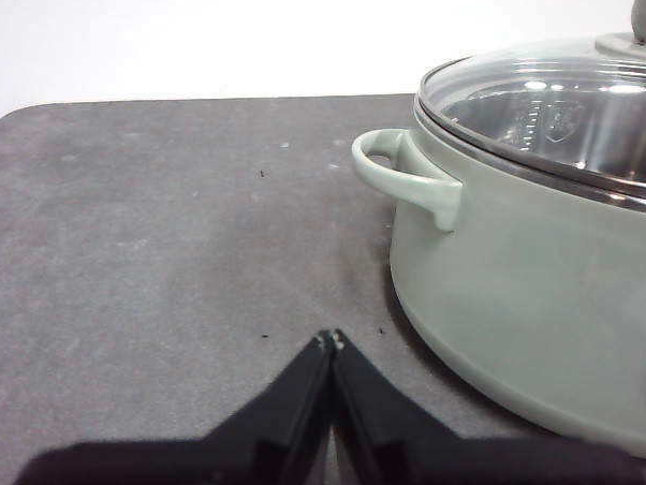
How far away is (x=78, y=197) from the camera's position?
461mm

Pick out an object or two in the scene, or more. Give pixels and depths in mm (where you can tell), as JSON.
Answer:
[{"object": "steamer", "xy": [515, 300], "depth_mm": 207}, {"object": "glass lid", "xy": [546, 102]}]

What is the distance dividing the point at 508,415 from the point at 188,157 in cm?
42.2

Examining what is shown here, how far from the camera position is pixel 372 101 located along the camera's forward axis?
71.8cm

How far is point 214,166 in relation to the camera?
20.50 inches

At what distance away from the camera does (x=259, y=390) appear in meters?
0.27

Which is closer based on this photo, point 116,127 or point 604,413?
point 604,413

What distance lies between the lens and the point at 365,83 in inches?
29.53

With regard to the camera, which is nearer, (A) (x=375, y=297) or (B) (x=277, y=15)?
(A) (x=375, y=297)

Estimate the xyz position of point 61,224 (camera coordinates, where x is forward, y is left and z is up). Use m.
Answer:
(0.420, 0.222, 0.015)

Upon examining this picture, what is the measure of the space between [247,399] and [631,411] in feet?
0.60

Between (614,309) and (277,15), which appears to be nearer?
(614,309)

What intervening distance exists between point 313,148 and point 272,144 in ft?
0.17

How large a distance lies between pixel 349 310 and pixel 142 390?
0.14 metres

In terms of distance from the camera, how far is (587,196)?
173 mm

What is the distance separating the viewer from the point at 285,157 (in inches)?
21.38

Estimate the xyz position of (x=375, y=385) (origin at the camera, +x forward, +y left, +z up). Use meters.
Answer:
(0.096, -0.010, -0.029)

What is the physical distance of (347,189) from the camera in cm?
47.6
